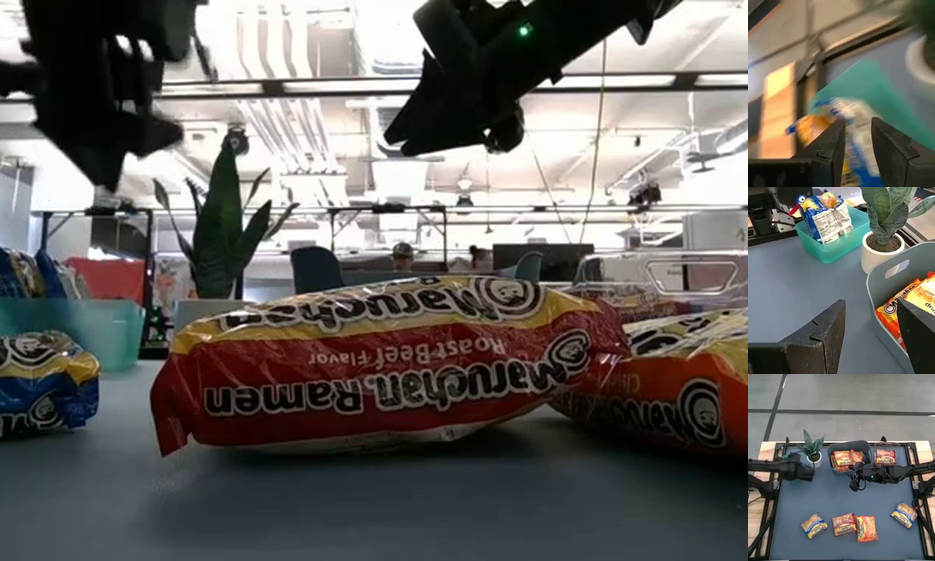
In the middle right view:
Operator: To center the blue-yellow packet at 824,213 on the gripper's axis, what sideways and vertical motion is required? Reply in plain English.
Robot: The move is 9.5 centimetres to the left and 6.4 centimetres up.
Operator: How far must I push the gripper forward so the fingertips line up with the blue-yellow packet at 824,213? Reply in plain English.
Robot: 33.9 centimetres along the approach axis.
